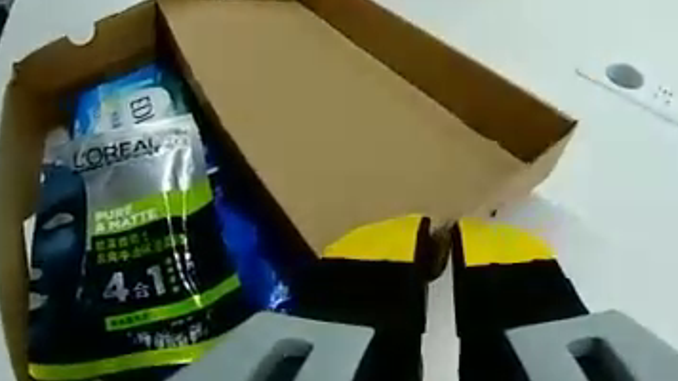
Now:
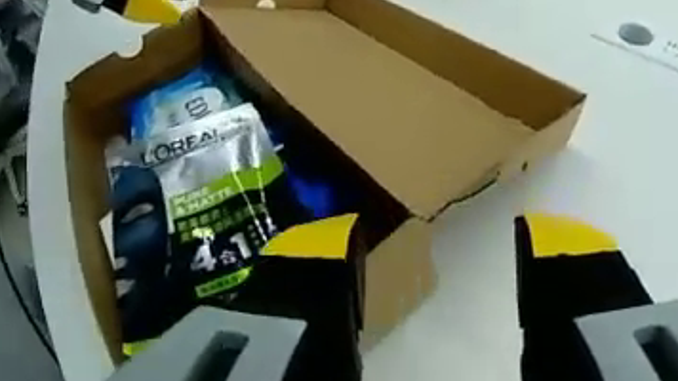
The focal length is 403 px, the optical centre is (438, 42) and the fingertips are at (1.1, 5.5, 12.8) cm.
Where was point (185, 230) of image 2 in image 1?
[102, 251]
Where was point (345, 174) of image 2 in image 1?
[271, 214]
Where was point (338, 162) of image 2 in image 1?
[263, 201]
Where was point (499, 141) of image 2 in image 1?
[478, 175]
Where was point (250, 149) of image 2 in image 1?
[182, 168]
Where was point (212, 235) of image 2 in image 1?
[128, 261]
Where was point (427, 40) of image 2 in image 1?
[406, 45]
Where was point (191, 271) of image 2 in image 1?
[103, 299]
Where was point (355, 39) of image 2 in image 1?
[324, 35]
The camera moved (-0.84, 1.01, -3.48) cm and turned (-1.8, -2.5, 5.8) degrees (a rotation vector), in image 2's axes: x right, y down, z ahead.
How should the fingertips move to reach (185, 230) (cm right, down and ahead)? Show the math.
Match in image 1: (102, 251)
Lens distortion: too large to triangulate
Depth by eye ≈ 16.4 cm
Right of the camera ≈ -13.3 cm
Down from the camera ≈ 9.9 cm
From the fingertips = (right, down, depth) - fingertips = (-13.3, 9.9, 16.4) - (1.1, 5.5, 12.8) = (-14.4, 4.4, 3.6) cm
Would the fingertips close on that exact spot? no
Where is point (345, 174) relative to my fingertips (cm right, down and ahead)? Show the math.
Match in image 1: (271, 214)
Lens distortion: too large to triangulate
Depth by eye ≈ 19.1 cm
Right of the camera ≈ -4.7 cm
Down from the camera ≈ 6.6 cm
From the fingertips = (right, down, depth) - fingertips = (-4.7, 6.6, 19.1) - (1.1, 5.5, 12.8) = (-5.8, 1.1, 6.3) cm
Would the fingertips close on that exact spot? no
